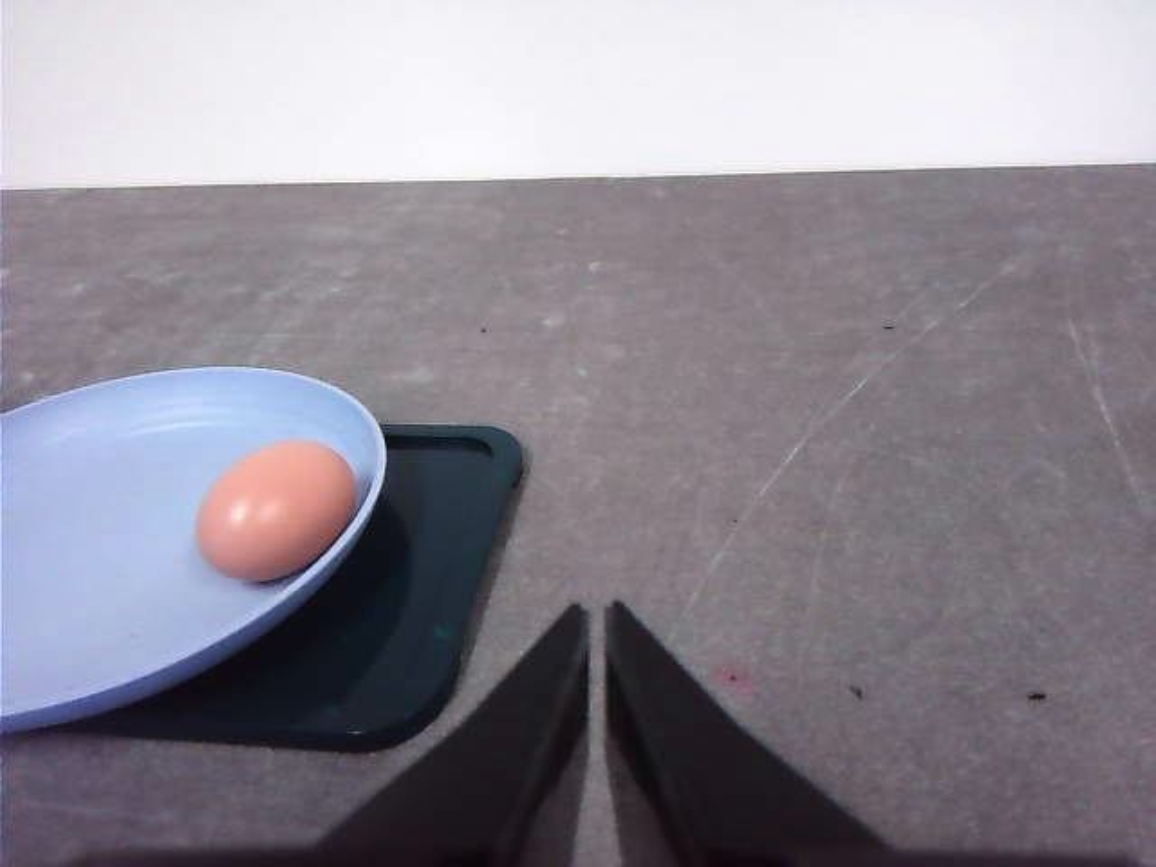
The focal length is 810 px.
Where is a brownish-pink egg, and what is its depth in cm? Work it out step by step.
Pixel: (277, 508)
Edge pixels: (218, 569), (335, 452)
Apparent size = sqrt((335 - 218)^2 + (569 - 452)^2) = 165 px
True size: about 5.6 cm
Distance from the camera = focal length * true size / apparent size = 810 * 5.6 / 165 = 27.5 cm
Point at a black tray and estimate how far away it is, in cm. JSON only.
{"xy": [423, 596], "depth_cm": 28.9}
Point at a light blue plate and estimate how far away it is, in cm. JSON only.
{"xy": [107, 542], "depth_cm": 31.8}
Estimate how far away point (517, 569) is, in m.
0.305
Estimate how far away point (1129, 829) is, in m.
0.211
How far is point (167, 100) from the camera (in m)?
0.701
